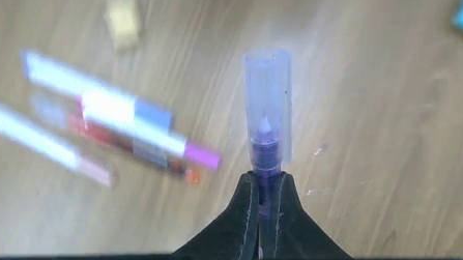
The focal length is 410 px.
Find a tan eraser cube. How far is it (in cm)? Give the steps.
Pixel: (123, 20)
Edges: (107, 23), (139, 16)
Size in pixels = sqrt((139 - 107)^2 + (23 - 16)^2) = 33 px
Physical size ≈ 2.6 cm
Distance = focal length * physical size / size in pixels = 410 * 2.6 / 33 = 32.3 cm
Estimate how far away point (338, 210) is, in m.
0.365
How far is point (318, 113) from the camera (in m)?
0.366
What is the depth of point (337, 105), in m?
0.369
